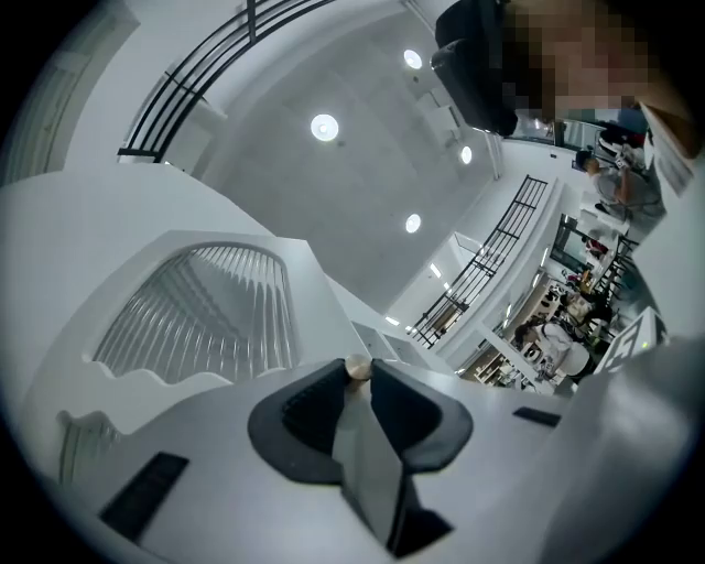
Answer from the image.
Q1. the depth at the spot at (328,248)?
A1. About 16.3 feet

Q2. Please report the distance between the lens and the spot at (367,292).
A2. About 20.4 feet

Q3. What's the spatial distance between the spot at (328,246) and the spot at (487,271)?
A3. About 15.9 feet

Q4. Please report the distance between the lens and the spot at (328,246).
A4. About 16.2 feet

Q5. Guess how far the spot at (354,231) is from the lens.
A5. About 16.2 feet

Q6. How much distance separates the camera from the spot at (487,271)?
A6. About 13.8 feet

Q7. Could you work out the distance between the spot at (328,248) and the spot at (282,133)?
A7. About 10.7 feet

